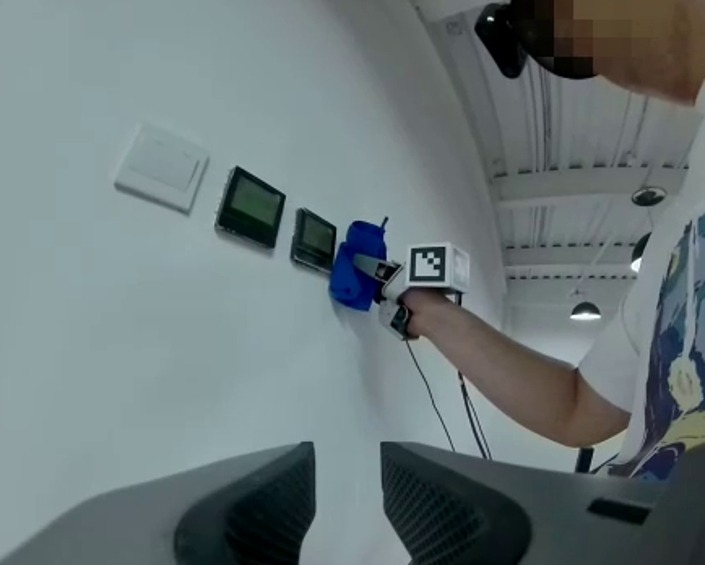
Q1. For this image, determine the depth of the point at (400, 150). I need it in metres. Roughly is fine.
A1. About 0.76 metres.

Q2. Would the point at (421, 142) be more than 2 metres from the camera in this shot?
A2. nope

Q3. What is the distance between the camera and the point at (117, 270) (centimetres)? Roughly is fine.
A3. It's about 18 centimetres away.

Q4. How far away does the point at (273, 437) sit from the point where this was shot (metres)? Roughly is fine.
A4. 0.29 metres, roughly.

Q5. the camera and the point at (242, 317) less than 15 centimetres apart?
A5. nope

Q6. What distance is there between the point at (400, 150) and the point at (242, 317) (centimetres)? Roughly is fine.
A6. About 73 centimetres, straight-line.

